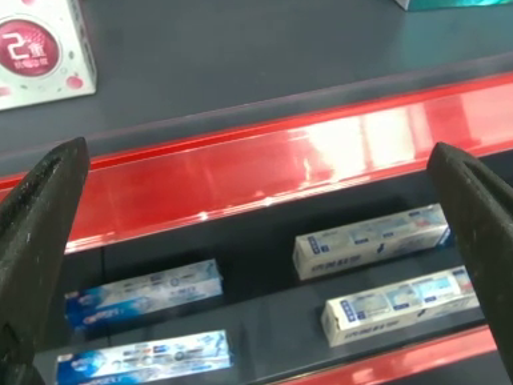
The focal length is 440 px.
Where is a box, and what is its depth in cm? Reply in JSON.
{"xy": [361, 243], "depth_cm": 60.5}
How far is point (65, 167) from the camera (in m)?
0.11
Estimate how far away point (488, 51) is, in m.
0.23
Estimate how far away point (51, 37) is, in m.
0.19
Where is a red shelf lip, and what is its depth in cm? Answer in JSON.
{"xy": [373, 372], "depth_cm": 54.1}
